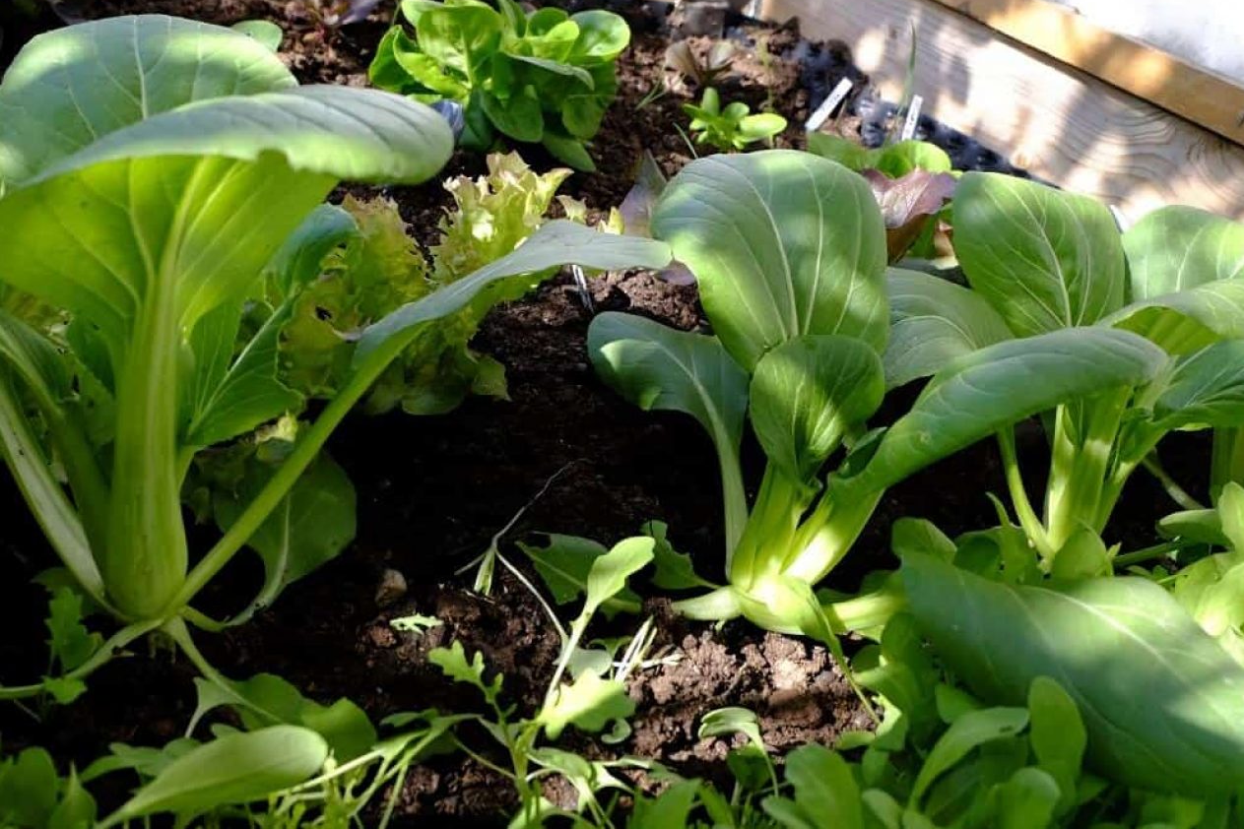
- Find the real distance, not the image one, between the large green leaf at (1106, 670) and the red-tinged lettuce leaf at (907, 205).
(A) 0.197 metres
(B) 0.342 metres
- B
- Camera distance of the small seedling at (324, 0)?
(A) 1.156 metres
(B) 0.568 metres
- A
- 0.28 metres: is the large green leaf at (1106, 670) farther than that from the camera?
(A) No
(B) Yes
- B
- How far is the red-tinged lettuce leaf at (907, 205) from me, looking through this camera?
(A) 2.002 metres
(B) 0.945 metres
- B
